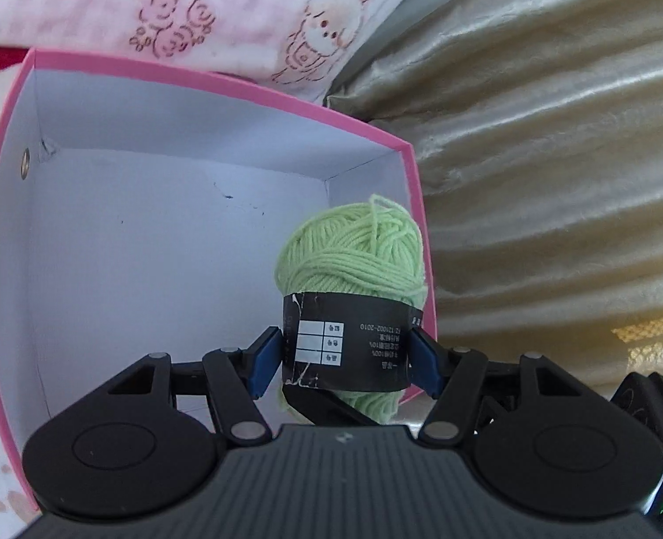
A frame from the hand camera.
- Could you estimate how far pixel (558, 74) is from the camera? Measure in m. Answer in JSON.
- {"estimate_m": 0.315}
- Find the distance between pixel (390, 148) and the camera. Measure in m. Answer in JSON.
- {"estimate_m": 0.264}
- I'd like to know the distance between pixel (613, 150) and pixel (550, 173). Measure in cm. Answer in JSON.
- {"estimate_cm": 11.6}
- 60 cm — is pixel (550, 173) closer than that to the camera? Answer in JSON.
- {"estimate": true}
